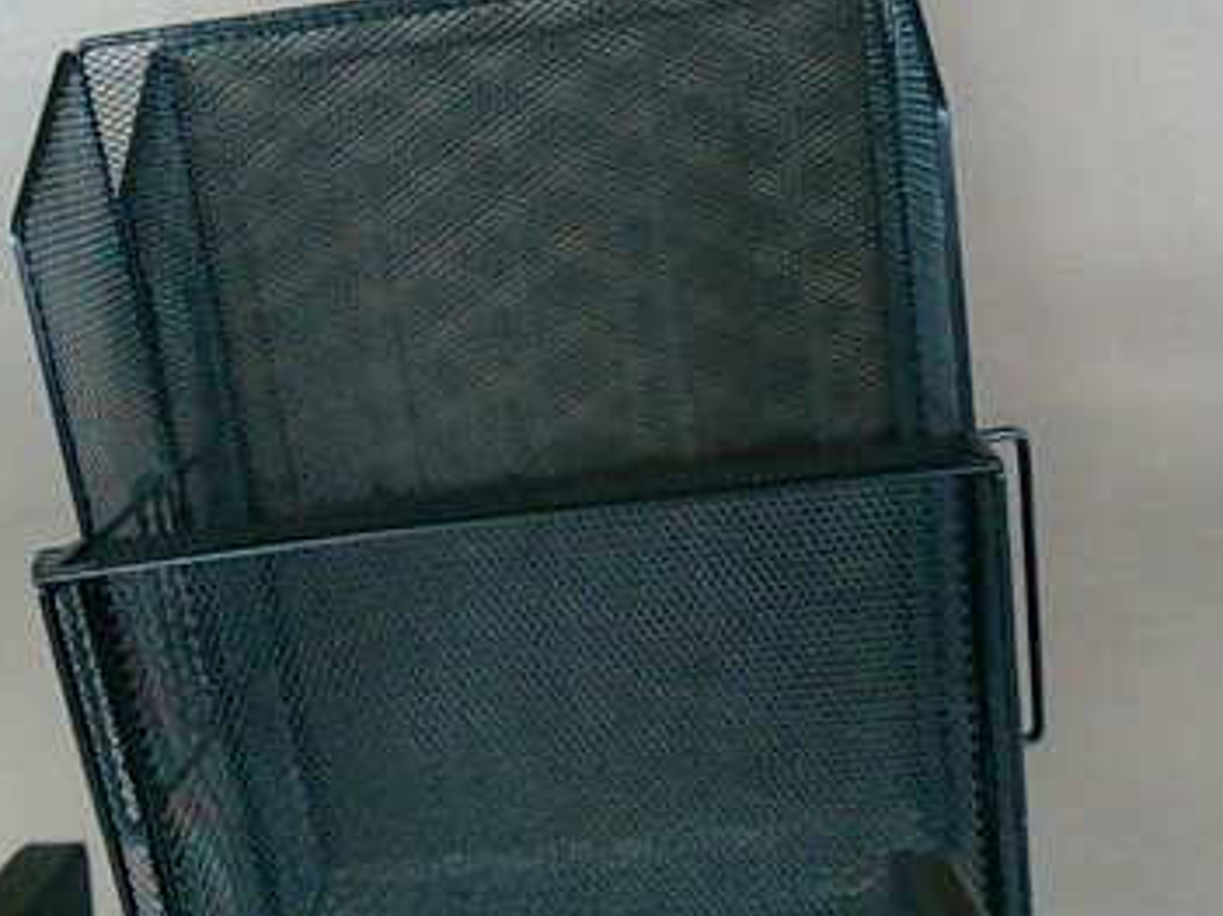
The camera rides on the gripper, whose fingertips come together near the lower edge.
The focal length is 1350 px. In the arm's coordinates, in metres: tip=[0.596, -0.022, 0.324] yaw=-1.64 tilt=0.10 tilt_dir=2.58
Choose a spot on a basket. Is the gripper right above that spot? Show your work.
Basket: at (531, 600)
Going straight down, the gripper lands at: (575, 482)
Offset right in the picture ≈ -0.024 m
Offset up in the picture ≈ -0.084 m
Picture right, in the arm's axes = (cos(yaw), sin(yaw)) = (cos(-1.64), sin(-1.64)) = (-0.069, -0.998)
Picture up, in the arm's axes = (-sin(yaw), cos(yaw)) = (0.998, -0.069)
Move = offset right × picture right + offset up × picture up = -0.024 × (-0.069, -0.998) + (-0.084) × (0.998, -0.069) = (-0.082, 0.030) m
Goal = tip + move = (0.596, -0.022) + (-0.082, 0.030) = (0.514, 0.008) m
Distance to move = √((-0.082)² + 0.030²) = 0.087 m
Lined up (within 0.02 m)? 0.087 ≥ 0.02, so no
